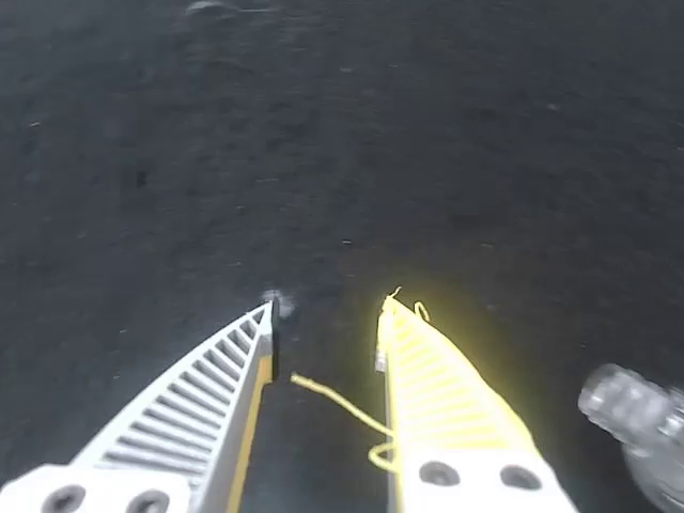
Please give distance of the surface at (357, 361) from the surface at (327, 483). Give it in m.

0.038 m

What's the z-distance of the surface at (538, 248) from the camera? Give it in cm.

18.4 cm

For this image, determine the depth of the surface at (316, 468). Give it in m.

0.151 m

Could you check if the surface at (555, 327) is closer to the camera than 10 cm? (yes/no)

No

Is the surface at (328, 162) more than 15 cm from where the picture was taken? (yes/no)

Yes

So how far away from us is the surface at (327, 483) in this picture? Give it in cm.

14.9 cm

